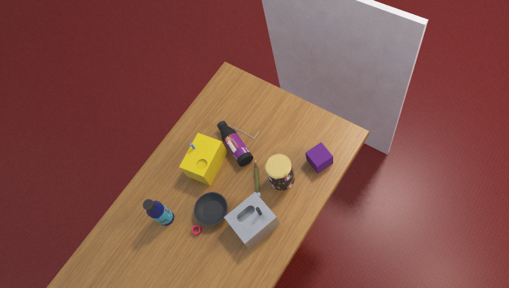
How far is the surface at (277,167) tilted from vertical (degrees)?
90
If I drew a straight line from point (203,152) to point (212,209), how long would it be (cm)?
16.9
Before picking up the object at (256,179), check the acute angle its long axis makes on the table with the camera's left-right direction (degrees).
86
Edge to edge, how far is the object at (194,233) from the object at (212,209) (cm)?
1.3
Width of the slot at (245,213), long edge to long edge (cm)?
2.5
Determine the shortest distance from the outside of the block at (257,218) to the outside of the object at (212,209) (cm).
1.3
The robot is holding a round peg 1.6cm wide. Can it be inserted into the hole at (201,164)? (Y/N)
Y
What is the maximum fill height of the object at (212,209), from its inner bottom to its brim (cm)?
2.4
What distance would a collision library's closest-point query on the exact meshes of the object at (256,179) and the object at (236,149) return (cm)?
0.8
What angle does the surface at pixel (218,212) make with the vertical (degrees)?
90
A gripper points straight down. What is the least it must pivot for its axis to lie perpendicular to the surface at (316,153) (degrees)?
0
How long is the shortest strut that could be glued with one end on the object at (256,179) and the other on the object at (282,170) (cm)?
3.1
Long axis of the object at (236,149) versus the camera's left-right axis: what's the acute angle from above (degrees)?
59
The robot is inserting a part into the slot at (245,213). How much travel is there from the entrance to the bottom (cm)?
2.6
